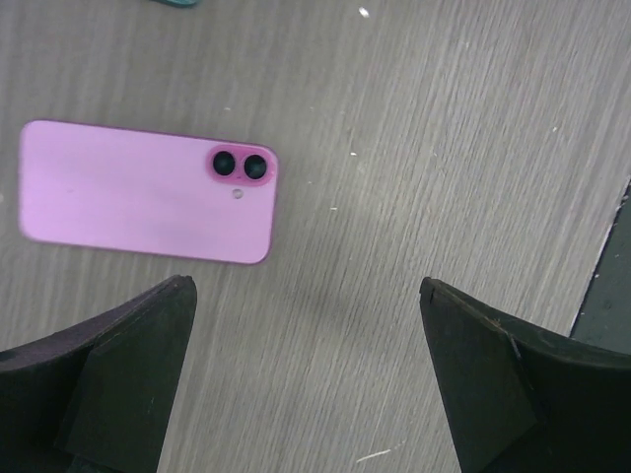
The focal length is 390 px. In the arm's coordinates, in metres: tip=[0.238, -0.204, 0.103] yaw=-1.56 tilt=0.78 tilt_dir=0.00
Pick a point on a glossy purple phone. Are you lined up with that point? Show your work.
Glossy purple phone: at (102, 187)
Going straight down, the gripper lands at: (307, 253)
Gap right in the image ≈ -0.119 m
Gap up in the image ≈ 0.039 m
Image right, in the arm's axes = (cos(yaw), sin(yaw)) = (cos(-1.56), sin(-1.56)) = (0.011, -1.000)
Image up, in the arm's axes = (-sin(yaw), cos(yaw)) = (1.000, 0.011)
Move = gap right × image right + gap up × image up = -0.119 × (0.011, -1.000) + 0.039 × (1.000, 0.011) = (0.038, 0.119) m
Target = tip + move = (0.238, -0.204) + (0.038, 0.119) = (0.276, -0.085) m
Distance to move = √(0.038² + 0.119²) = 0.125 m
Lined up (within 0.02 m)? 0.125 ≥ 0.02, so no
